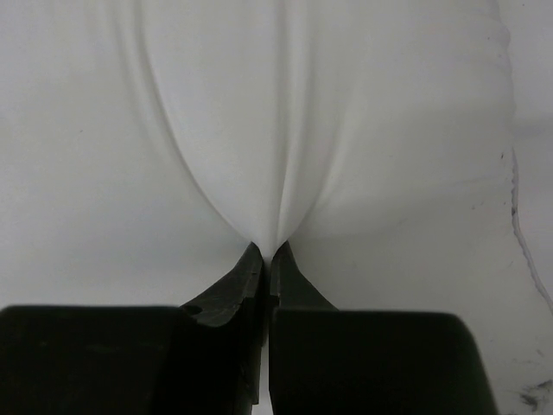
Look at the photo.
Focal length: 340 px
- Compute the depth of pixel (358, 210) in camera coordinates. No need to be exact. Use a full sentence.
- Pixel (358, 210) sits 0.17 meters from the camera.
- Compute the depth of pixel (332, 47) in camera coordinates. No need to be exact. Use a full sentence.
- Pixel (332, 47) sits 0.17 meters from the camera.
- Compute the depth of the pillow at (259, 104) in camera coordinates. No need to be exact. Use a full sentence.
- The pillow at (259, 104) sits 0.17 meters from the camera.
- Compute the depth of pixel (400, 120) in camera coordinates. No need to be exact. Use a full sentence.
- Pixel (400, 120) sits 0.17 meters from the camera.
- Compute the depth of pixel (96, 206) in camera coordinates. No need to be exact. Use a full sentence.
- Pixel (96, 206) sits 0.16 meters from the camera.
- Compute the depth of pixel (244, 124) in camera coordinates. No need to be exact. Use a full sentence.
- Pixel (244, 124) sits 0.17 meters from the camera.
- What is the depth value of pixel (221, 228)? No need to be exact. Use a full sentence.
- From the lens, pixel (221, 228) is about 0.17 meters away.
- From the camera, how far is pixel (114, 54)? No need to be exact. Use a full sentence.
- The z-distance from the camera to pixel (114, 54) is 0.17 meters.
